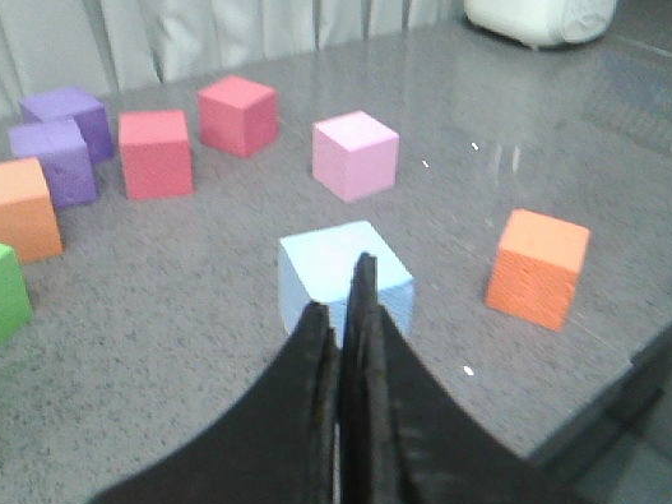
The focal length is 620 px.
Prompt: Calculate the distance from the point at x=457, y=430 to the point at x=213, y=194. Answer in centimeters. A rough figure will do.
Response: 55 cm

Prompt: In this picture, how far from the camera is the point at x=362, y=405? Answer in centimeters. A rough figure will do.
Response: 9 cm

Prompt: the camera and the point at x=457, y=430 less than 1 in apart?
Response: No

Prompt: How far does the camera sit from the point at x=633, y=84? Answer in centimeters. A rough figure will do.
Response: 87 cm

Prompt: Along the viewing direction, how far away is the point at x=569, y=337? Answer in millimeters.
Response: 474 mm

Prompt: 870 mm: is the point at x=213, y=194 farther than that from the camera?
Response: No

